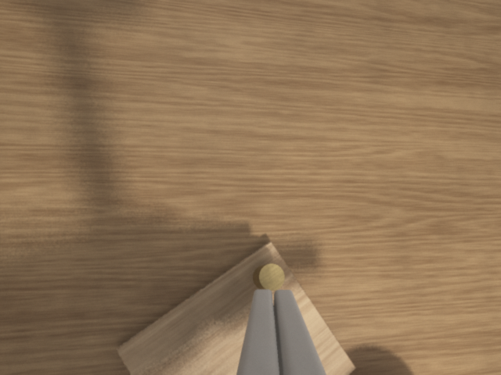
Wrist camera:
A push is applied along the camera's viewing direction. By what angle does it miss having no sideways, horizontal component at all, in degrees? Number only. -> 19
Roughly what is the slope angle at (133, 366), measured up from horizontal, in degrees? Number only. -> 0
